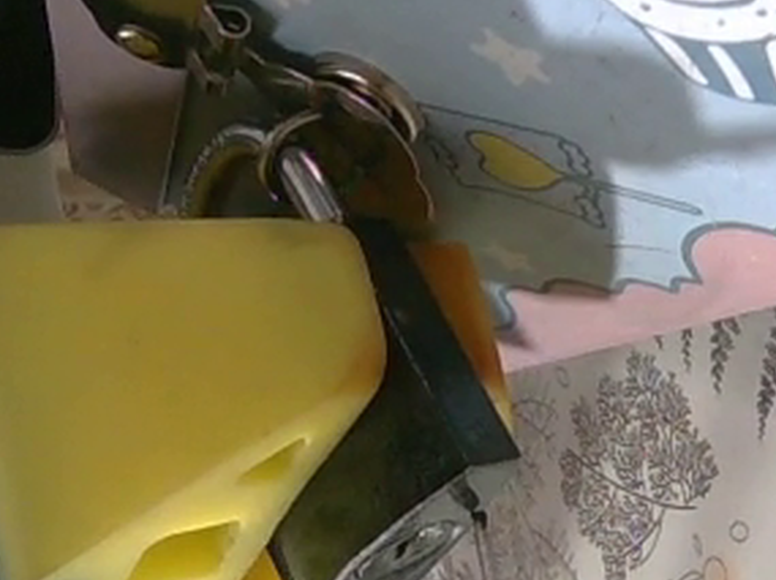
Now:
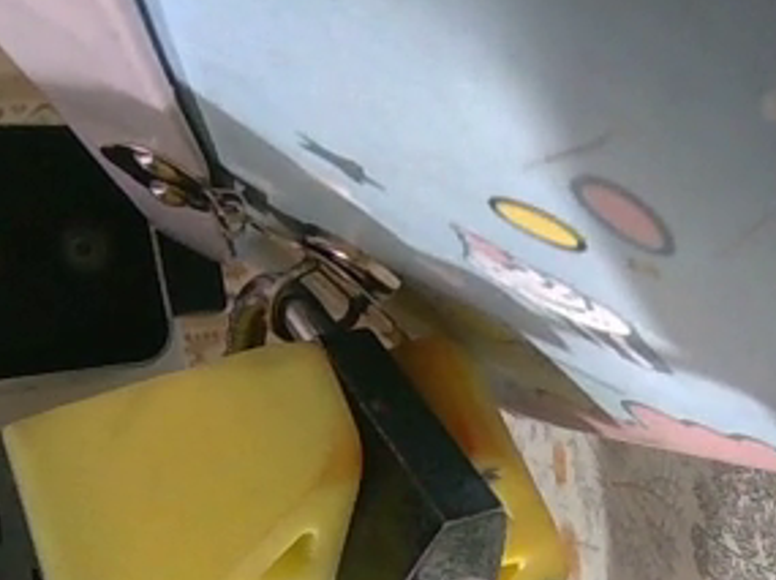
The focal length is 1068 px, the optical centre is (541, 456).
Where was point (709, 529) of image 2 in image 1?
[584, 456]
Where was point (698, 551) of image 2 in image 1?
[567, 479]
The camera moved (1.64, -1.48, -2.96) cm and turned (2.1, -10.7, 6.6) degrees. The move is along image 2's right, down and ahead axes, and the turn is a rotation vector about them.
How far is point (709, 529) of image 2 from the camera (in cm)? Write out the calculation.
Match in image 1: (584, 456)
Lens distortion: small
With the camera's turn undone = (584, 456) rotated by (-2.1, 10.7, -6.6) degrees = (789, 479)
Parallax in x = 789 − 709 = 80 px
Pixels from centre = 789 − 541 = 248 px
Depth = (focal length × move right − pixels from centre × move ahead) ÷ parallax = (1068 × 1.64 − 248 × (-2.96)) ÷ 80 = (1751.52 − (-734.08)) ÷ 80 = 2485.6 ÷ 80 = 31.1 cm
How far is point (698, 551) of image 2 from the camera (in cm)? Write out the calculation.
Match in image 1: (567, 479)
Lens distortion: small
With the camera's turn undone = (567, 479) rotated by (-2.1, 10.7, -6.6) degrees = (774, 504)
Parallax in x = 774 − 698 = 76 px
Pixels from centre = 774 − 541 = 233 px
Depth = (focal length × move right − pixels from centre × move ahead) ÷ parallax = (1068 × 1.64 − 233 × (-2.96)) ÷ 76 = (1751.52 − (-689.68)) ÷ 76 = 2441.2 ÷ 76 = 32.1 cm
